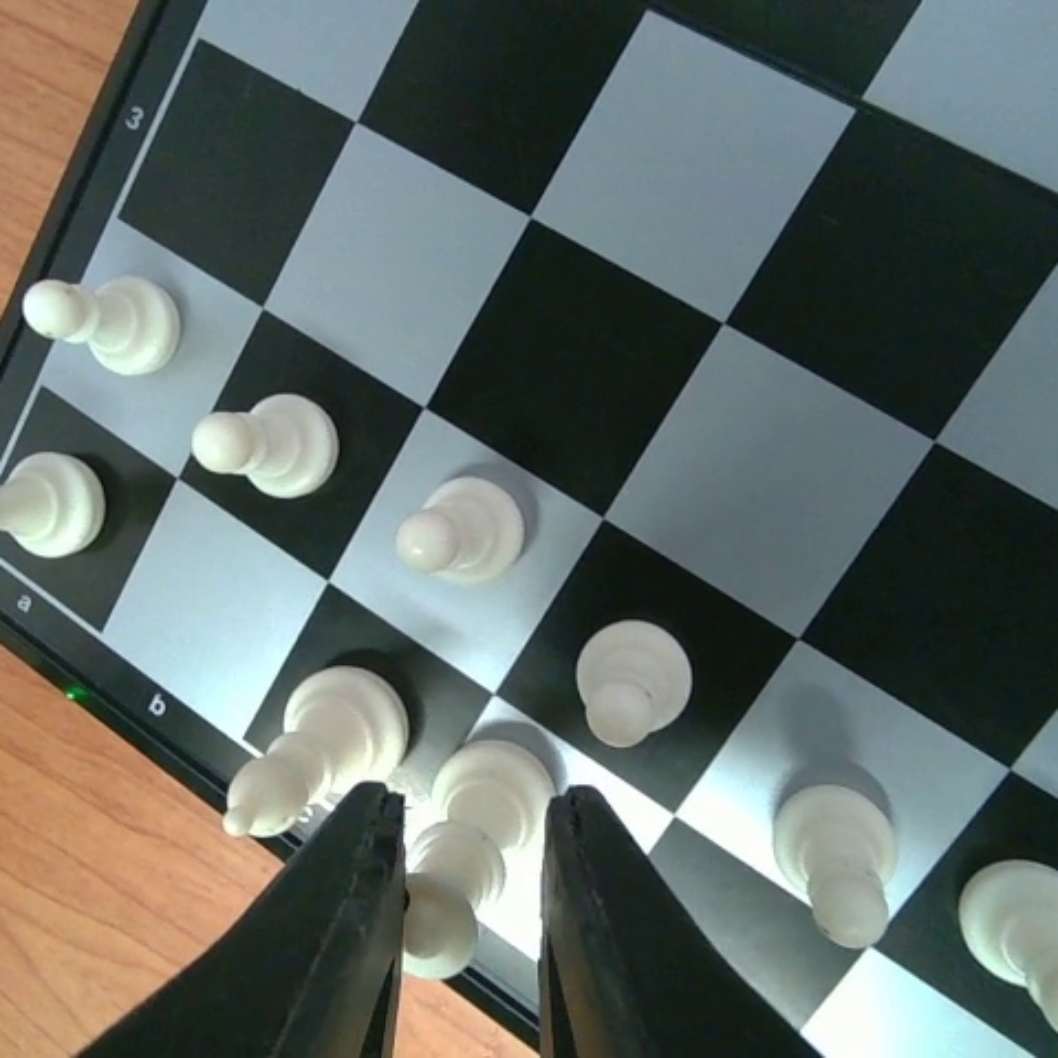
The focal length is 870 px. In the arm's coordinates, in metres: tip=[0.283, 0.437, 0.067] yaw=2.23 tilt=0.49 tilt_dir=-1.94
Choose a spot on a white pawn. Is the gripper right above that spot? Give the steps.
White pawn: pixel (1030, 924)
Where the gripper would land: (550, 727)
Offset right in the picture: about 0.062 m
Offset up in the picture: about -0.018 m
Picture right, in the arm's axes = (cos(yaw), sin(yaw)) = (cos(2.23), sin(2.23)) = (-0.612, 0.790)
Picture up, in the arm's axes = (-sin(yaw), cos(yaw)) = (-0.790, -0.612)
Move = offset right * picture right + offset up * picture up = 0.062 * (-0.612, 0.790) + (-0.018) * (-0.790, -0.612) = (-0.024, 0.060) m
New position = tip + move = (0.283, 0.437) + (-0.024, 0.060) = (0.259, 0.497) m
Distance to move = sqrt((-0.024)^2 + 0.060^2) = 0.065 m
Lined up (within 0.02 m)? 0.065 >= 0.02, so no
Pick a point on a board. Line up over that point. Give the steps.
Board: pixel (790, 296)
Where the gripper would land: (550, 727)
Offset right in the picture: about 0.033 m
Offset up in the picture: about 0.062 m
Picture right, in the arm's axes = (cos(yaw), sin(yaw)) = (cos(2.23), sin(2.23)) = (-0.612, 0.790)
Picture up, in the arm's axes = (-sin(yaw), cos(yaw)) = (-0.790, -0.612)
Move = offset right * picture right + offset up * picture up = 0.033 * (-0.612, 0.790) + 0.062 * (-0.790, -0.612) = (-0.069, -0.012) m
New position = tip + move = (0.283, 0.437) + (-0.069, -0.012) = (0.214, 0.425) m
Distance to move = sqrt((-0.069)^2 + (-0.012)^2) = 0.070 m
Already lined up (within 0.02 m)? 0.070 >= 0.02, so no
